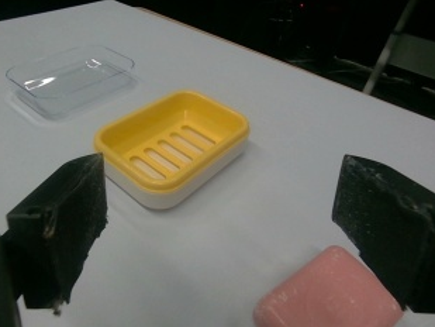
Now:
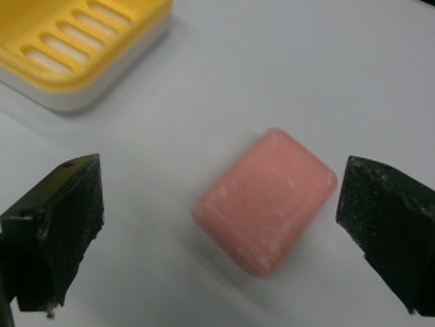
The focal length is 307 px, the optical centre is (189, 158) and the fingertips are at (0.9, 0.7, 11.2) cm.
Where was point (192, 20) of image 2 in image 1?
[266, 146]
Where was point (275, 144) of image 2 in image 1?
[336, 260]
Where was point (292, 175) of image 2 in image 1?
[353, 293]
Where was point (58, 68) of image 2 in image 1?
[154, 174]
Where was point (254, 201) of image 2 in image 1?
[314, 311]
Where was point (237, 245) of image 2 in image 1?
out of view
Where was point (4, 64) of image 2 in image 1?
[119, 168]
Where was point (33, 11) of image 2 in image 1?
[143, 132]
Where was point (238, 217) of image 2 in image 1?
[298, 325]
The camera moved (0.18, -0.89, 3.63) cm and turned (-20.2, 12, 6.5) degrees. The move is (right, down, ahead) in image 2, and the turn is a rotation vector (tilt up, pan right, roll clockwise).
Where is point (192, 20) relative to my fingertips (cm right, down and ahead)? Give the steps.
Same point in image 1: (266, 146)
Lens distortion: small
With the camera's turn undone = (266, 146) rotated by (20.2, -12, -6.5) degrees = (195, 28)
Parallax in y = 28 − 20 = 8 px, too small to triangulate
Depth ≈ 27.1 cm
Right of the camera = (x − centre x) × depth ÷ focal length = (192 − 189) × 27.1 ÷ 307 = 0.3 cm
Down from the camera = (y − centre y) × depth ÷ focal length = (20 − 158) × 27.1 ÷ 307 = -12.2 cm
Offset = (right, down, depth) − fingertips = (0.3, -12.2, 27.1) − (0.9, 0.7, 11.2) = (-0.6, -12.9, 15.9) cm
Would closing now pinch that exact spot? no
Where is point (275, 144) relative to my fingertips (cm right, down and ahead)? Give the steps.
Same point in image 1: (336, 260)
Lens distortion: small, but the shift is too small to rely on once the turn is undone
Depth ≈ 18.3 cm
Right of the camera = (x − centre x) × depth ÷ focal length = (275 − 189) × 18.3 ÷ 307 = 5.1 cm
Down from the camera = (y − centre y) × depth ÷ focal length = (144 − 158) × 18.3 ÷ 307 = -0.8 cm
Offset = (right, down, depth) − fingertips = (5.1, -0.8, 18.3) − (0.9, 0.7, 11.2) = (4.2, -1.5, 7.1) cm
Would closing now pinch that exact spot? no
